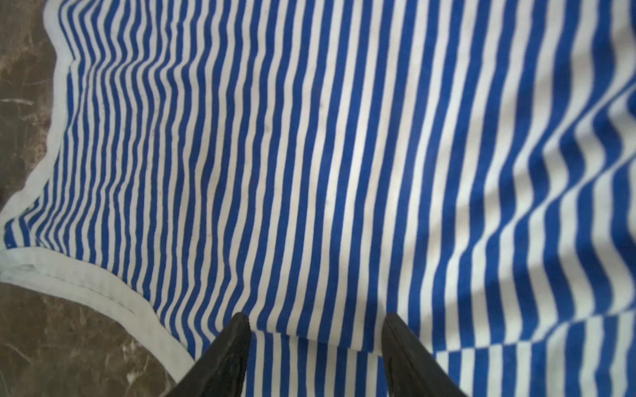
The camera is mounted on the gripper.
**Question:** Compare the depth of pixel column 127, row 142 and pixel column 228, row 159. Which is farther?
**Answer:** pixel column 127, row 142

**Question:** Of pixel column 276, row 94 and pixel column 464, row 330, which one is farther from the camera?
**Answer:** pixel column 276, row 94

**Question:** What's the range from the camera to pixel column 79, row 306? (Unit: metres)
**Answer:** 0.154

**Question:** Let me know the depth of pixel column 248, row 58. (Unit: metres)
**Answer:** 0.118

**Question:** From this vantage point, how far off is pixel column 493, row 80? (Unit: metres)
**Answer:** 0.087

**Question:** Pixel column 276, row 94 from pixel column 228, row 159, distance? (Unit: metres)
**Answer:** 0.042

